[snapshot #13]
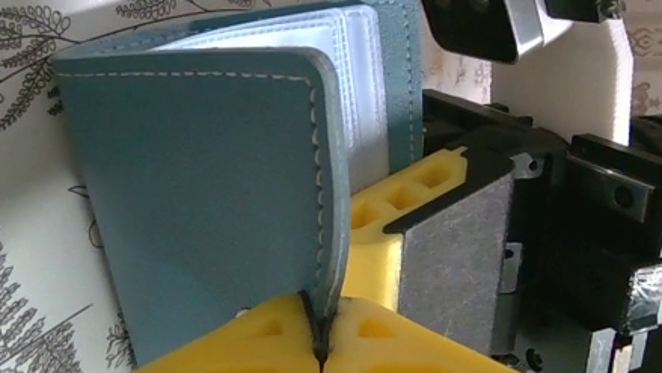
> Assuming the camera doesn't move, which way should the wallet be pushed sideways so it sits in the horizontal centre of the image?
Right
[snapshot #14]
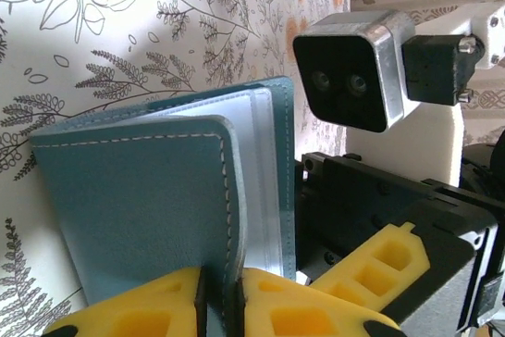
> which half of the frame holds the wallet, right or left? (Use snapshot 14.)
Left
